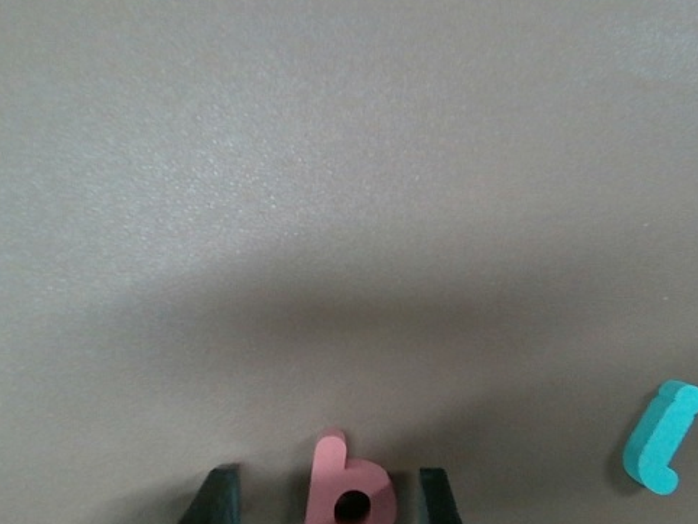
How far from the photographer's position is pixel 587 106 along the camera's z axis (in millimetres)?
160

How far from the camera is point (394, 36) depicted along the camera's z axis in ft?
0.510

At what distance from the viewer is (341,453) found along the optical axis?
0.150 meters

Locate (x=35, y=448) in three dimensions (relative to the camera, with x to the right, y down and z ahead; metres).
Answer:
(-0.085, 0.050, 0.150)

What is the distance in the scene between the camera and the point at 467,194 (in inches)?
6.21

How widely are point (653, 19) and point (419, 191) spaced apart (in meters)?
0.085

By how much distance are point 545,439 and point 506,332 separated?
0.113ft

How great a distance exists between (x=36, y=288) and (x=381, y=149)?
0.099 m

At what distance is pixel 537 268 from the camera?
160 millimetres

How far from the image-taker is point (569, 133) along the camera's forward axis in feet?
0.524

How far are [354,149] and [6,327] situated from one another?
4.10 inches

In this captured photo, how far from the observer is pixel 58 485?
0.151 metres

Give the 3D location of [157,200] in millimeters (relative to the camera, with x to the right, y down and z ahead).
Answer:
(-51, -16, 151)

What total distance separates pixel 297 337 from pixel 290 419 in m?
0.023

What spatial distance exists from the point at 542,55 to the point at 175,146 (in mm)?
104

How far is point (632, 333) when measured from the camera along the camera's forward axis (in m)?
0.163

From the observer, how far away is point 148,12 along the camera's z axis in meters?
0.150

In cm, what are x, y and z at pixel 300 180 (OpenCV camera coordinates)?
(-1.3, -2.2, 15.4)
